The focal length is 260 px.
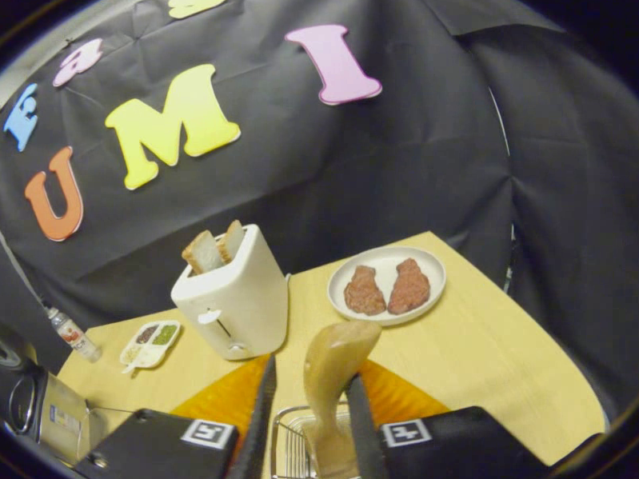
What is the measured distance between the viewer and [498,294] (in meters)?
0.321

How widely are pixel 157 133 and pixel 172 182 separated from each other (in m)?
0.173

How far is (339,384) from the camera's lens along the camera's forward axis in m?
0.107

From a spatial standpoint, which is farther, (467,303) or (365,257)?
(365,257)

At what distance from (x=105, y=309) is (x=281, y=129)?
2.856ft

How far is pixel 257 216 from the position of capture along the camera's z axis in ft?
2.108

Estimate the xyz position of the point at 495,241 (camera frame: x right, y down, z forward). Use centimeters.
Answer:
(60.7, -0.3, 73.6)

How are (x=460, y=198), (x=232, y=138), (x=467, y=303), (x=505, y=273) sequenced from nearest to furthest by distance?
(x=467, y=303)
(x=232, y=138)
(x=460, y=198)
(x=505, y=273)

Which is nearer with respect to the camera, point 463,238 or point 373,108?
point 373,108

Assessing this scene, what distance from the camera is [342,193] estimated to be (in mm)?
653

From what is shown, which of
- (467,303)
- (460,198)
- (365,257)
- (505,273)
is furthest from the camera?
(505,273)

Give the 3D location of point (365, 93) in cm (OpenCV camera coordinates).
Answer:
(12.1, -42.9, 55.9)

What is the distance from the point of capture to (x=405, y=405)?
79mm

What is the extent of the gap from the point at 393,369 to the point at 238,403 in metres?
0.253

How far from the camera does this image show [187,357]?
387 millimetres

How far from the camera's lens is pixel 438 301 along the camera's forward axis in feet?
1.174

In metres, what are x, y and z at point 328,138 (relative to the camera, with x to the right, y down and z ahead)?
(0.024, -0.286, 0.597)

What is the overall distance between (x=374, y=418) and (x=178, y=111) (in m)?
0.761

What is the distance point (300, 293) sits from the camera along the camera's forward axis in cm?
49.7

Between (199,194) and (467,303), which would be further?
(199,194)

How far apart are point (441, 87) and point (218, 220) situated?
2.487 feet

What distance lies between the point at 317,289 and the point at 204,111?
57.3 centimetres

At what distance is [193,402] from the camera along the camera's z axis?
7.7 cm
